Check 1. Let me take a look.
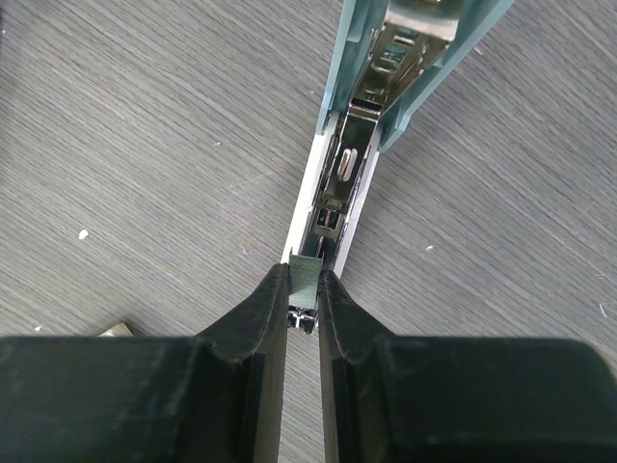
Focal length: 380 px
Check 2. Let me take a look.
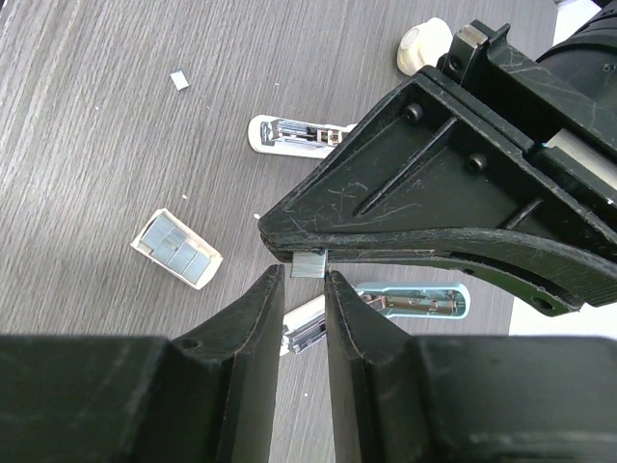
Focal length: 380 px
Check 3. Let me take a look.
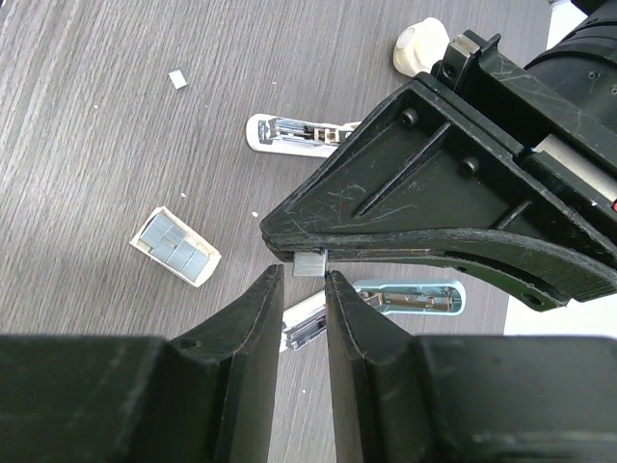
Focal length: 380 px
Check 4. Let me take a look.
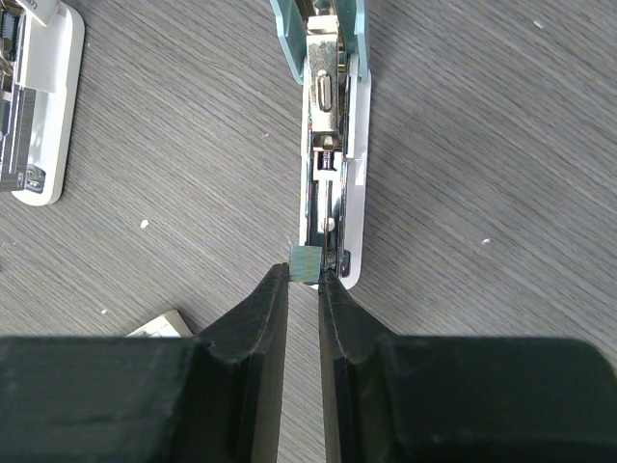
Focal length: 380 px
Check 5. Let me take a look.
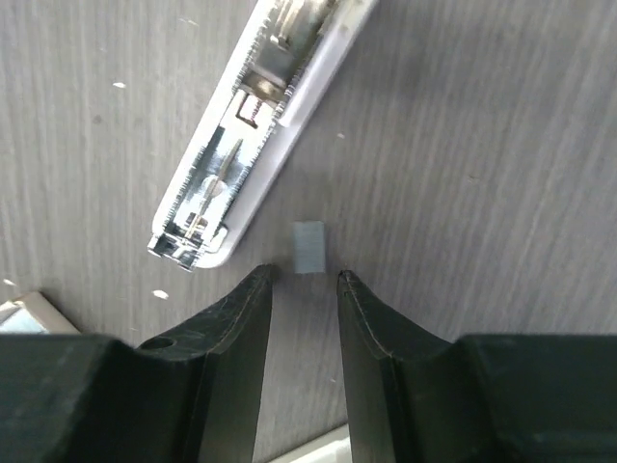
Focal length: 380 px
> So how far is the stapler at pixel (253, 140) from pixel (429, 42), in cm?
6.8 centimetres
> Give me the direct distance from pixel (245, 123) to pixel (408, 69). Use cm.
6.0 centimetres
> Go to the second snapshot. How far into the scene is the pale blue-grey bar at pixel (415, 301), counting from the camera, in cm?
32.8 centimetres
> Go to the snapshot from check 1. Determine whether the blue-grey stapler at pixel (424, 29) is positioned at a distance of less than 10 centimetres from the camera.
yes
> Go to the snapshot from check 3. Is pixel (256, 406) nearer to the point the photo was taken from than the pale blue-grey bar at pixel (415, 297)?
yes
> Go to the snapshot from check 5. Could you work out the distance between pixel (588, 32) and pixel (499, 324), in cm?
11.1 centimetres
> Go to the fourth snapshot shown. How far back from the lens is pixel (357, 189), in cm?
17.1 centimetres
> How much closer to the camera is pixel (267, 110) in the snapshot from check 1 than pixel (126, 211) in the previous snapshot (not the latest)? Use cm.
3.3 centimetres
